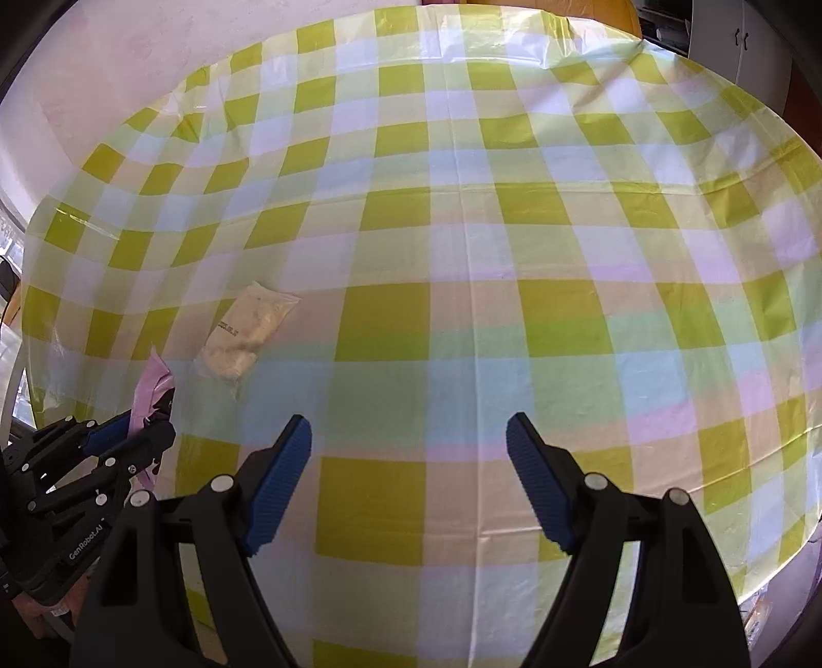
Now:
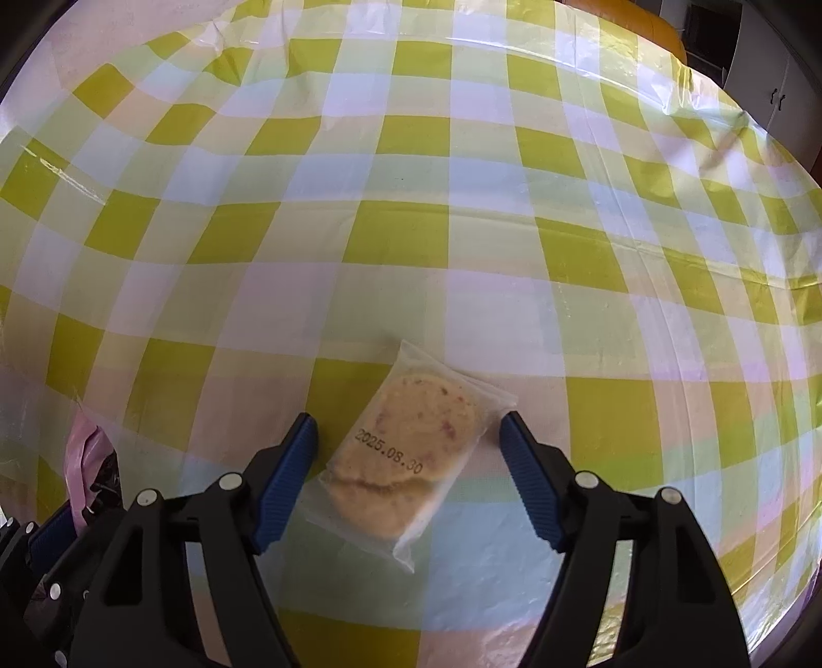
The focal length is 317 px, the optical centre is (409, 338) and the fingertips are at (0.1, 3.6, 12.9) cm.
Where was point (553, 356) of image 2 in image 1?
[342, 276]
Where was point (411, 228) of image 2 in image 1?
[282, 221]
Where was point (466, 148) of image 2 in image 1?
[336, 156]
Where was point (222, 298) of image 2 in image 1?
[185, 281]
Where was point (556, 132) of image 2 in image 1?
[413, 120]
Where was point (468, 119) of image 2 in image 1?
[343, 133]
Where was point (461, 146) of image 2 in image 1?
[333, 156]
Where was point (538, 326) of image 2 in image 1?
[338, 260]
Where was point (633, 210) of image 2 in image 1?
[472, 162]
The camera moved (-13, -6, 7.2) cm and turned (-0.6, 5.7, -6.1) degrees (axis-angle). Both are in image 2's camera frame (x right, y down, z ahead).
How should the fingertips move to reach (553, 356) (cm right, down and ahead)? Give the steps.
In image 1: (342, 276)
Lens distortion: small
Corrected for the turn = (342, 276) rotated by (0.6, -5.7, 6.1) degrees = (316, 262)
Disparity in x = 316 − 553 = -237 px
Pixels from centre = 316 − 409 = -93 px
Depth = (focal length × move right − pixels from centre × move ahead) / disparity = (317 × (-13) − (-93) × 7.2) / (-237) = (-4121 − (-669.6)) / (-237) = -3451.4 / (-237) = 14.6 cm
Right of the camera ≈ 7.1 cm
Down from the camera ≈ 0.9 cm
From the fingertips = (right, down, depth) − fingertips = (7.1, 0.9, 14.6) − (0.1, 3.6, 12.9) = (7.0, -2.7, 1.7) cm
Between the fingers? no
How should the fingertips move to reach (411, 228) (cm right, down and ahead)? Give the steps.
In image 1: (282, 221)
Lens distortion: too large to triangulate
Depth by eye ≈ 17.6 cm
Right of the camera ≈ 0.1 cm
Down from the camera ≈ -6.3 cm
From the fingertips = (right, down, depth) − fingertips = (0.1, -6.3, 17.6) − (0.1, 3.6, 12.9) = (0.0, -9.9, 4.7) cm
Between the fingers? no
